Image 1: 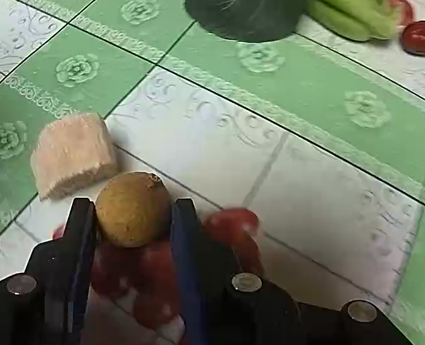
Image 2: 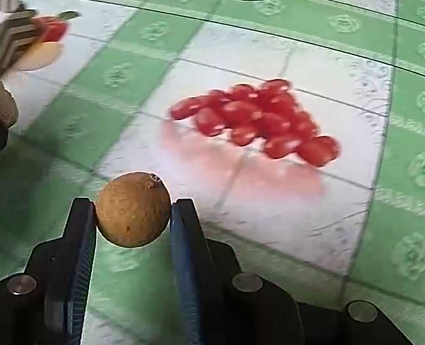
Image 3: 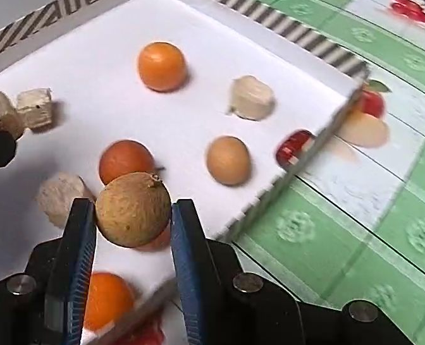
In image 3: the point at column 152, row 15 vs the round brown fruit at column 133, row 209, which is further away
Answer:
The point at column 152, row 15.
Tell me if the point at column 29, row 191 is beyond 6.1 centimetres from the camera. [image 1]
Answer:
Yes.
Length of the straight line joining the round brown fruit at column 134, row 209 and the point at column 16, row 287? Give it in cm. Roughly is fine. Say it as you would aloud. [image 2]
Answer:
Four centimetres.
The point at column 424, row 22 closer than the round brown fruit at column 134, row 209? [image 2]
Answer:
No.
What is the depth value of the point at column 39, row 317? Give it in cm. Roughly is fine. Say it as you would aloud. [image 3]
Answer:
Seven centimetres.
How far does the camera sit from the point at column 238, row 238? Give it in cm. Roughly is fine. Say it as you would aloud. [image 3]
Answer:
Twenty-one centimetres.
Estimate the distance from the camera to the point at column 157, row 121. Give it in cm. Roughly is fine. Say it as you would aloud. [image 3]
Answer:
Twenty-five centimetres.
